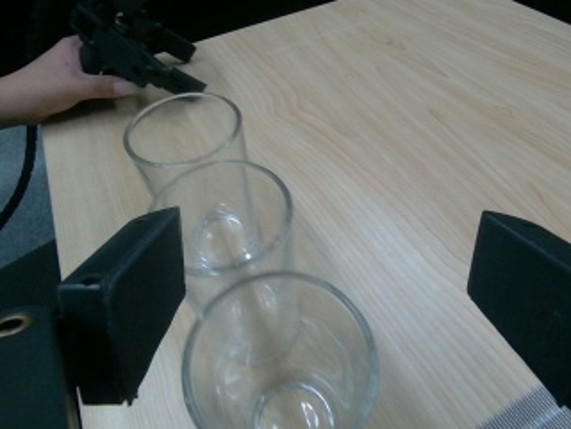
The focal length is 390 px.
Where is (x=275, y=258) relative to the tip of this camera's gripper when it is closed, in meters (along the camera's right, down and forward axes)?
(-0.013, 0.010, 0.037)

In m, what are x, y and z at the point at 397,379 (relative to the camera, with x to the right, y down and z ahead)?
(0.063, 0.094, 0.219)

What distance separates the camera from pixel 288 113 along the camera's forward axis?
0.387 meters

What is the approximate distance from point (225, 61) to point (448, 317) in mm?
375

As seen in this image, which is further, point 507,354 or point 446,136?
point 446,136

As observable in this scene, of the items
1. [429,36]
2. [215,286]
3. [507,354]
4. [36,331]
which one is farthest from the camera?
[429,36]

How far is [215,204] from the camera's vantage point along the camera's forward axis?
7.95 inches

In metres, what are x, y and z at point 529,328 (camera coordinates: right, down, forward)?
(0.051, 0.024, 0.080)

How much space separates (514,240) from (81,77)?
1.345 ft

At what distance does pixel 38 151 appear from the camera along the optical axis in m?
1.314

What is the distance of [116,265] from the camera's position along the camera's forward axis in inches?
2.75

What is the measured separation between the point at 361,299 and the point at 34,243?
1125 millimetres

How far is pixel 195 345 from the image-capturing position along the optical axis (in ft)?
0.426

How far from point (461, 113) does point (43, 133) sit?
1.372 feet

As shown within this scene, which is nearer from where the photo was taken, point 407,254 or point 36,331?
point 36,331

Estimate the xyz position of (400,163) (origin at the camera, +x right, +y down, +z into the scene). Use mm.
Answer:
(99, -44, 331)

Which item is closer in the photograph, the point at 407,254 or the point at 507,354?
the point at 507,354

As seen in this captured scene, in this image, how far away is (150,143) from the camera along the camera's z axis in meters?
0.227

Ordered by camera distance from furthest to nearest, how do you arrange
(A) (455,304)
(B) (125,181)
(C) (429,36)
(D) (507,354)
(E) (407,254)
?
(C) (429,36), (B) (125,181), (E) (407,254), (A) (455,304), (D) (507,354)

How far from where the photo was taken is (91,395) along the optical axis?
0.068 metres

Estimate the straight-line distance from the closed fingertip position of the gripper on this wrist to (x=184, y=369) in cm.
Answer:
6.0

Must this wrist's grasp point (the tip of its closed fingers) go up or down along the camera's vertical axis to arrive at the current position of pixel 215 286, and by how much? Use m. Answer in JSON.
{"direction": "down", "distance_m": 0.021}

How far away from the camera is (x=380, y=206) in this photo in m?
0.302

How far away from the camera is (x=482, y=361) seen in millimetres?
222

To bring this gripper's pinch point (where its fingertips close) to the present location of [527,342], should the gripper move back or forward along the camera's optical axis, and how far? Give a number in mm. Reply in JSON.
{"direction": "back", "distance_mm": 32}

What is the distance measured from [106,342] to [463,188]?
0.300 m

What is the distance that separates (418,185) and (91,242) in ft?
0.860
